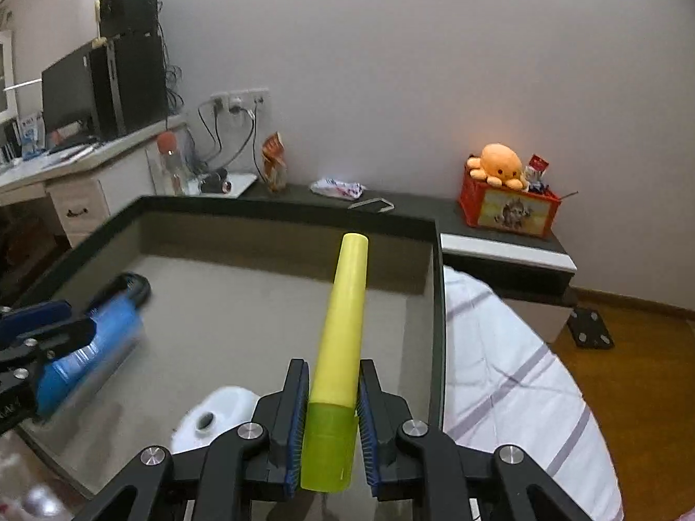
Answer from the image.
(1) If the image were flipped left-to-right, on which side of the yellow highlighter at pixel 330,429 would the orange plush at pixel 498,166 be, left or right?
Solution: left
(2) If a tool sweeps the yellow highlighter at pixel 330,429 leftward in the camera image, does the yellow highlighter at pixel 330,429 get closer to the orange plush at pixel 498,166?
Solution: no
